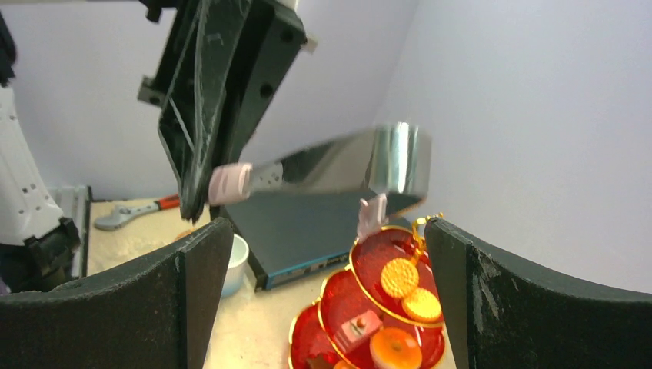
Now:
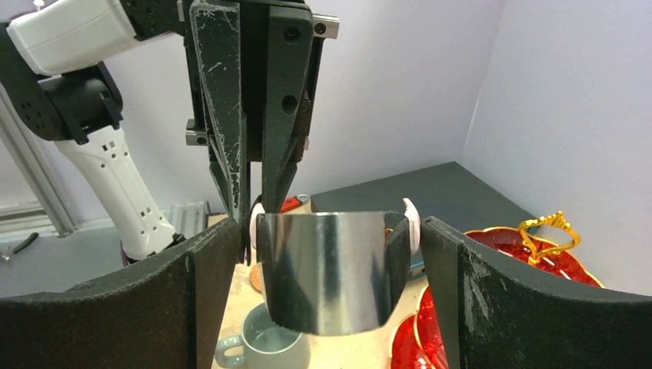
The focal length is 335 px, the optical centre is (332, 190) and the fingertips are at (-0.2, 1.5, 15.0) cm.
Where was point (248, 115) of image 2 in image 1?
[227, 89]
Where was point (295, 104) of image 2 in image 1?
[270, 92]
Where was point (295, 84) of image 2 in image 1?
[275, 77]
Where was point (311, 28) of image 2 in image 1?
[302, 39]
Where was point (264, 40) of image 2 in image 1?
[261, 33]
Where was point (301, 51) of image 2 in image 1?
[289, 53]
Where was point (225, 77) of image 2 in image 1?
[219, 50]
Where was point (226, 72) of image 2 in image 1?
[222, 47]
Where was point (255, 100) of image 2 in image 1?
[236, 78]
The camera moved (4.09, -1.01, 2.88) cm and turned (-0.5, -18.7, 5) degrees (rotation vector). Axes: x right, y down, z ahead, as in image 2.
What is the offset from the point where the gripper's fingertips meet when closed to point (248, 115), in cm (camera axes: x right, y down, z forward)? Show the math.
Same point in image 1: (227, 89)
Lens distortion: small
Without the rotation = (227, 89) rotated by (0.5, 18.7, -5) degrees = (331, 95)
Disparity in x = 331 - 248 = 83 px
Pixels from centre = 331 - 332 = -1 px
Depth = (focal length · move right - pixels from centre · move ahead) / disparity = (335 · 4.09 - (-1) · 2.88) / 83 = (1370.15 - (-2.88)) / 83 = 1373.03 / 83 = 16.5 cm
Right of the camera = (x - centre x) · depth / focal length = (248 - 332) · 16.5 / 335 = -4.1 cm
Down from the camera = (y - centre y) · depth / focal length = (115 - 190) · 16.5 / 335 = -3.7 cm
From the fingertips = (right, down, depth) - fingertips = (-4.1, -3.7, 16.5) - (-0.2, 1.5, 15.0) = (-3.9, -5.2, 1.5) cm
If I closed now, would that point be between the fingertips? no
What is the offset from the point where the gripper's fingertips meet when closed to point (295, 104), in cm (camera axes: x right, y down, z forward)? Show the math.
Same point in image 1: (270, 92)
Lens distortion: small
Without the rotation = (270, 92) rotated by (0.5, 18.7, -5) degrees = (372, 91)
Disparity in x = 372 - 295 = 77 px
Pixels from centre = 372 - 332 = 40 px
Depth = (focal length · move right - pixels from centre · move ahead) / disparity = (335 · 4.09 - 40 · 2.88) / 77 = (1370.15 - 115.2) / 77 = 1254.95 / 77 = 16.3 cm
Right of the camera = (x - centre x) · depth / focal length = (295 - 332) · 16.3 / 335 = -1.8 cm
Down from the camera = (y - centre y) · depth / focal length = (104 - 190) · 16.3 / 335 = -4.2 cm
From the fingertips = (right, down, depth) - fingertips = (-1.8, -4.2, 16.3) - (-0.2, 1.5, 15.0) = (-1.6, -5.7, 1.3) cm
If I closed now, would that point be between the fingertips? no
